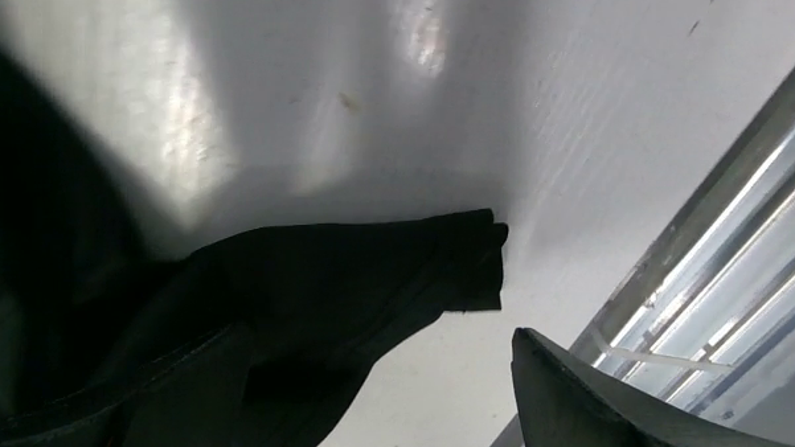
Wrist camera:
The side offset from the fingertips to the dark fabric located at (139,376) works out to 4.5 cm left.
